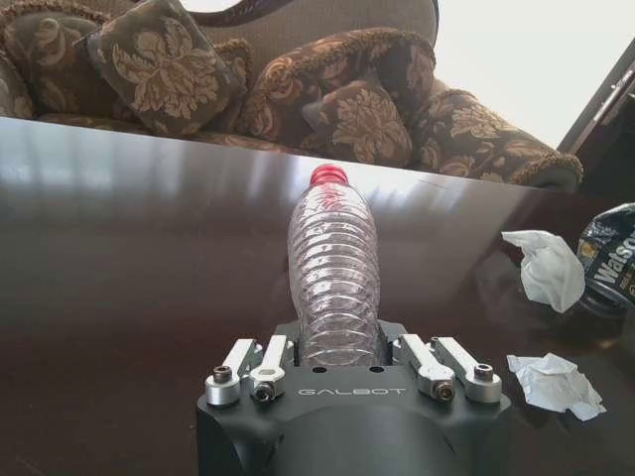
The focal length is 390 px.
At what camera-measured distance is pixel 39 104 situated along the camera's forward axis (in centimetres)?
113.8

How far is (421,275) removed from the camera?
0.357 m

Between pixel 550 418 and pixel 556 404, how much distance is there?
0.011 metres

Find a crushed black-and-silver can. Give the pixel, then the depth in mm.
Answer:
(611, 259), 405 mm

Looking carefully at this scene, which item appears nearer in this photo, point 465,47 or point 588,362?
point 588,362

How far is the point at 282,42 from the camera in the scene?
1.455m

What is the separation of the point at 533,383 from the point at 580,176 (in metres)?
1.227

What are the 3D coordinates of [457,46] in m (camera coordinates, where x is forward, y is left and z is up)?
(1.878, -0.672, 0.953)

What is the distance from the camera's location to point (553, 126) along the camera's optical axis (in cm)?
202.3

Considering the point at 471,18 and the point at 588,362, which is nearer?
the point at 588,362

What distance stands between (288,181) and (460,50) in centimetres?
185.9

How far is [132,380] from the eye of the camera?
0.205 meters

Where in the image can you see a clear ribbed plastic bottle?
(333, 269)

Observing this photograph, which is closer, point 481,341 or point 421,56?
point 481,341

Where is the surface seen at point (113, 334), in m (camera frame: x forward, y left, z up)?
(0.223, 0.117, -0.053)

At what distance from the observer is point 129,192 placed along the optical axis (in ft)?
1.077

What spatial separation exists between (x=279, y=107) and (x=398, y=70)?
468 millimetres

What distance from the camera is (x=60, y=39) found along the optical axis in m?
1.060

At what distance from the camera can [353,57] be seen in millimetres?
1384
